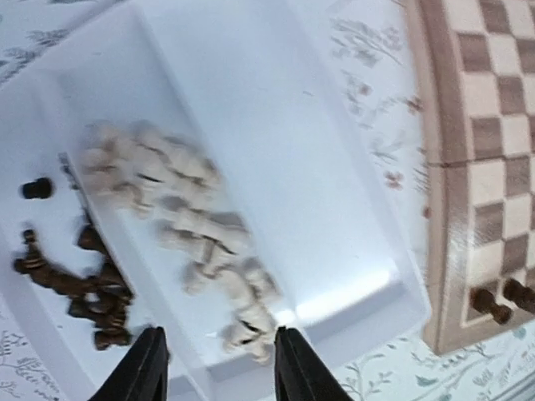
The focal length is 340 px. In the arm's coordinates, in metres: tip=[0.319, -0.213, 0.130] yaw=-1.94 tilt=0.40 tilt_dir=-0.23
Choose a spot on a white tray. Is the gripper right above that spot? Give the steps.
White tray: pixel (213, 60)
Where the gripper would land: (232, 246)
Offset right in the picture ≈ -0.012 m
Offset up in the picture ≈ 0.118 m
Picture right, in the arm's axes = (cos(yaw), sin(yaw)) = (cos(-1.94), sin(-1.94)) = (-0.361, -0.933)
Picture up, in the arm's axes = (-sin(yaw), cos(yaw)) = (0.933, -0.361)
Move = offset right × picture right + offset up × picture up = -0.012 × (-0.361, -0.933) + 0.118 × (0.933, -0.361) = (0.114, -0.031) m
Goal = tip + move = (0.319, -0.213) + (0.114, -0.031) = (0.433, -0.244) m
Distance to move = √(0.114² + (-0.031)²) = 0.118 m
Lined up (within 0.02 m)? 0.118 ≥ 0.02, so no
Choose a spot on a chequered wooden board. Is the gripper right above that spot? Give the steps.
Chequered wooden board: pixel (475, 19)
Where the gripper would land: (232, 246)
Offset right in the picture ≈ 0.173 m
Offset up in the picture ≈ 0.154 m
Picture right, in the arm's axes = (cos(yaw), sin(yaw)) = (cos(-1.94), sin(-1.94)) = (-0.361, -0.933)
Picture up, in the arm's axes = (-sin(yaw), cos(yaw)) = (0.933, -0.361)
Move = offset right × picture right + offset up × picture up = 0.173 × (-0.361, -0.933) + 0.154 × (0.933, -0.361) = (0.081, -0.217) m
Goal = tip + move = (0.319, -0.213) + (0.081, -0.217) = (0.400, -0.430) m
Distance to move = √(0.081² + (-0.217)²) = 0.232 m
Lined up (within 0.02 m)? 0.232 ≥ 0.02, so no
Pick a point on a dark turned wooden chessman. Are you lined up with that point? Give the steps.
Dark turned wooden chessman: pixel (481, 299)
Where the gripper would land: (232, 246)
Offset right in the picture ≈ 0.180 m
Offset up in the picture ≈ -0.043 m
Picture right, in the arm's axes = (cos(yaw), sin(yaw)) = (cos(-1.94), sin(-1.94)) = (-0.361, -0.933)
Picture up, in the arm's axes = (-sin(yaw), cos(yaw)) = (0.933, -0.361)
Move = offset right × picture right + offset up × picture up = 0.180 × (-0.361, -0.933) + (-0.043) × (0.933, -0.361) = (-0.105, -0.152) m
Goal = tip + move = (0.319, -0.213) + (-0.105, -0.152) = (0.214, -0.365) m
Distance to move = √((-0.105)² + (-0.152)²) = 0.185 m
Lined up (within 0.02 m)? 0.185 ≥ 0.02, so no
